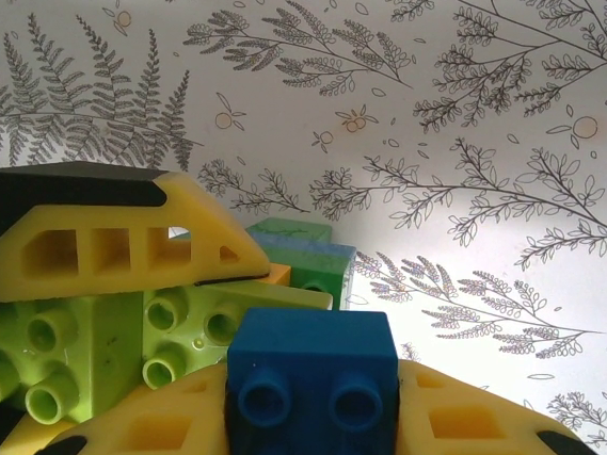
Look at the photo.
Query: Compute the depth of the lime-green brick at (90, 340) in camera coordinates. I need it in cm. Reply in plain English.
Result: The camera is 9.1cm from the lime-green brick at (90, 340).
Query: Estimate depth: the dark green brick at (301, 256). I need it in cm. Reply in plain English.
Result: It's roughly 14.0cm from the lens.
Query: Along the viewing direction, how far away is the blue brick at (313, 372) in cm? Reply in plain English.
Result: 7.6cm from the camera.
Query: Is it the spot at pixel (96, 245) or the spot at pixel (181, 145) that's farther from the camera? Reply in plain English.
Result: The spot at pixel (181, 145), I'd say.
